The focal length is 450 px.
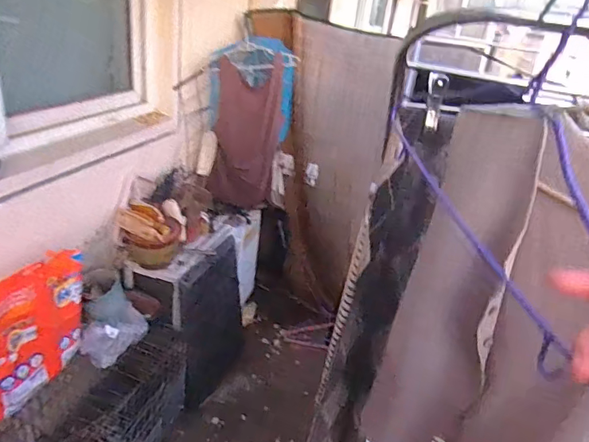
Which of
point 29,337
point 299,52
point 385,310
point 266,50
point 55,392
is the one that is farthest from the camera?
point 299,52

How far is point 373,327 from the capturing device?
0.921 meters

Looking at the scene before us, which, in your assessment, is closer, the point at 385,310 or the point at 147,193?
the point at 385,310

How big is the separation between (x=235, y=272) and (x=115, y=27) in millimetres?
1069

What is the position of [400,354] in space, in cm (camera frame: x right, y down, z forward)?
(17.2, 21.6, 74.1)

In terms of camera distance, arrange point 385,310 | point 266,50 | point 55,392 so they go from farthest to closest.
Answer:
point 266,50
point 55,392
point 385,310

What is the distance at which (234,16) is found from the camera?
2.024m

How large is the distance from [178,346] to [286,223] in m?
1.042

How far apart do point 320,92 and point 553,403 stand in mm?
1732

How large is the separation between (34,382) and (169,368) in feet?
1.328

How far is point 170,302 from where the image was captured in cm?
159.0

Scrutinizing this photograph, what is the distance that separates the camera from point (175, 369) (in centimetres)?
151.0

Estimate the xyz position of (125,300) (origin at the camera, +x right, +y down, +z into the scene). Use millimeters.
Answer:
(-553, 259, 1461)

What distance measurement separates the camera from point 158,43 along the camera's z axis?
1.629 metres

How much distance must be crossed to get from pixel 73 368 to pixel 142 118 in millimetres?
908

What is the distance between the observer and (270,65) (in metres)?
1.904

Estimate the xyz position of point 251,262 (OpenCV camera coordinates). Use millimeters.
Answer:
(-205, 197, 2139)

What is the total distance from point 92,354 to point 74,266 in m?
0.255

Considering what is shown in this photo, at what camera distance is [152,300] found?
1.574 metres

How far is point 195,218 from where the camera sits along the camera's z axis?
1691 mm

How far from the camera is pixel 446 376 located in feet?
2.363

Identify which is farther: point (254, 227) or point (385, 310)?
point (254, 227)

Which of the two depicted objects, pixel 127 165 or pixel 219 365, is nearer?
pixel 127 165
